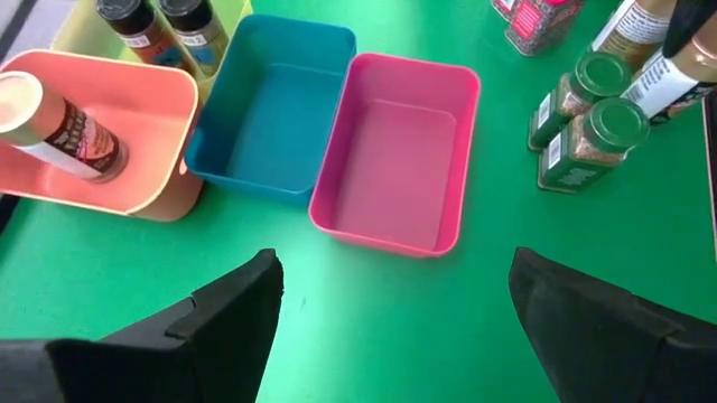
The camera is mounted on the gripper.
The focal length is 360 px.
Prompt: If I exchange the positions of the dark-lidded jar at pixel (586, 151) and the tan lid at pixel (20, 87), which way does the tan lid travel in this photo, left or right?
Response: right

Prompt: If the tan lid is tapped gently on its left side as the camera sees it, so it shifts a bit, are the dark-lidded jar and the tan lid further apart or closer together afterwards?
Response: closer together

